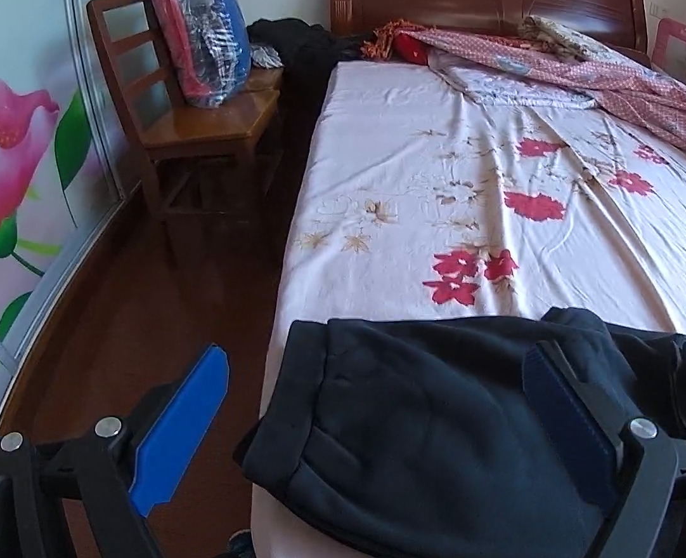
* **camera depth of the wooden chair:** 109 cm
* **Euclidean pixel (600, 191)–the dark navy pants located at (425, 445):** 55 cm
* **pixel of the bed:** (501, 211)
